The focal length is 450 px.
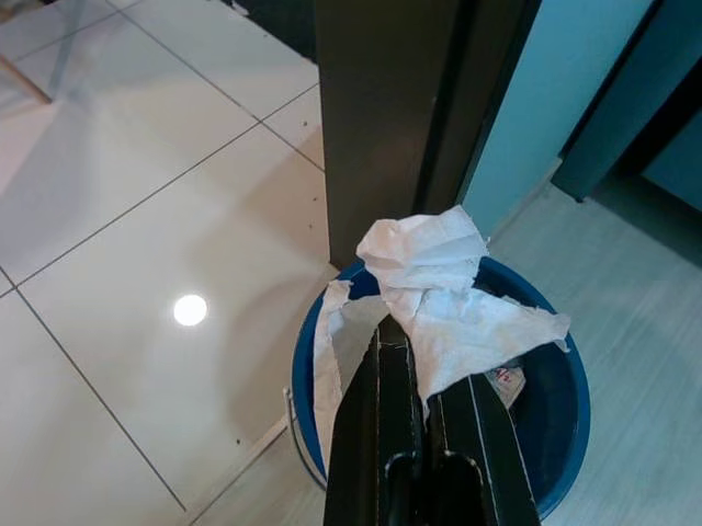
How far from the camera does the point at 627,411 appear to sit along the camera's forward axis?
727mm

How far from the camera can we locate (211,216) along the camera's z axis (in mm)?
869

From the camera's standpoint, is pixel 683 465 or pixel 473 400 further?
pixel 683 465

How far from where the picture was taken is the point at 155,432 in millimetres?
692

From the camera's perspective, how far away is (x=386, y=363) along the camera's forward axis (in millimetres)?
77

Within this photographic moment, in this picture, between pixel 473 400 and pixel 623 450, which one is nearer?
pixel 473 400

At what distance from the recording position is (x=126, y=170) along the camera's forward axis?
2.984ft

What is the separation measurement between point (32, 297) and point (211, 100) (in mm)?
536

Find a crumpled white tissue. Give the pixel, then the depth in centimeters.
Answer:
(439, 290), 9.0 centimeters

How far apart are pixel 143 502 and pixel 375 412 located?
28.81 inches

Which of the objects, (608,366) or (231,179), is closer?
(608,366)

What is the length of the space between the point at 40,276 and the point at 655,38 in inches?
41.49

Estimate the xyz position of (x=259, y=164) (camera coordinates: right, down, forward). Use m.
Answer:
(-0.200, -0.200, 0.929)

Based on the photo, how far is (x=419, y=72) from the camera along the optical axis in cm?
37.7

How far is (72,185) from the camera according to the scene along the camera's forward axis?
889mm

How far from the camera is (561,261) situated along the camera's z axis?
0.855 metres

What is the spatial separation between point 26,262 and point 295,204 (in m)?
0.497

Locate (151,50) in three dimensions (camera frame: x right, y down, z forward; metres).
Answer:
(-0.491, -0.506, 1.078)
